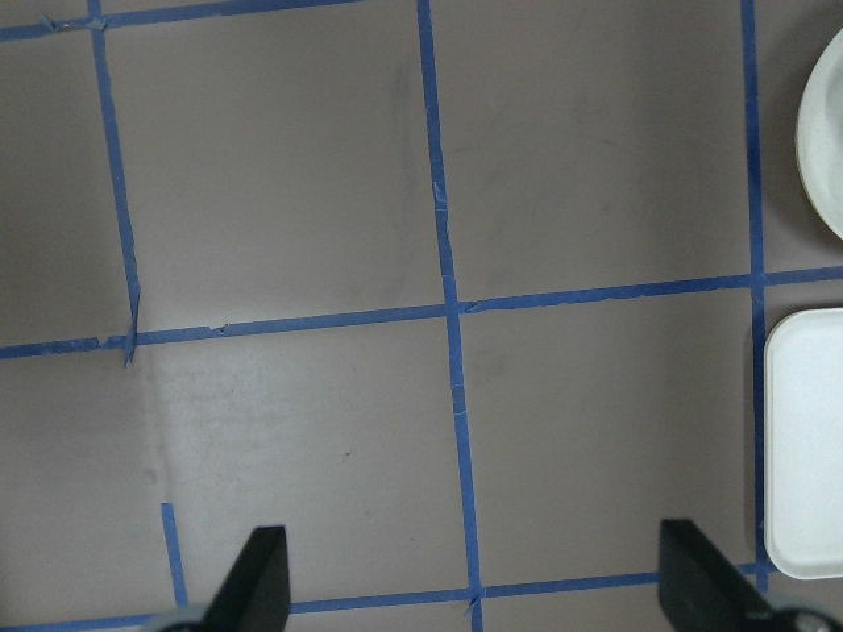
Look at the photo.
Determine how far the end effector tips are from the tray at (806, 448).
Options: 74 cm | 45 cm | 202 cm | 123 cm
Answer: 45 cm
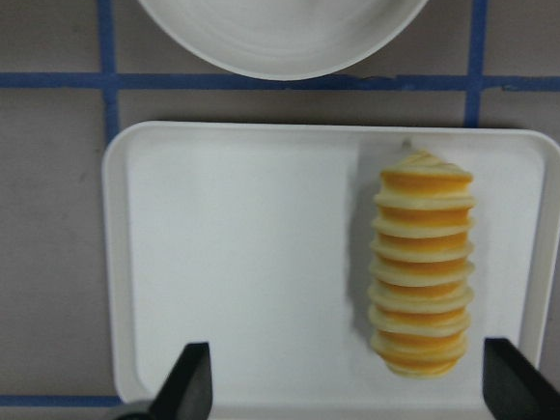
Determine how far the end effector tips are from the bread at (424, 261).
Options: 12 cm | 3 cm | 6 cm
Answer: 12 cm
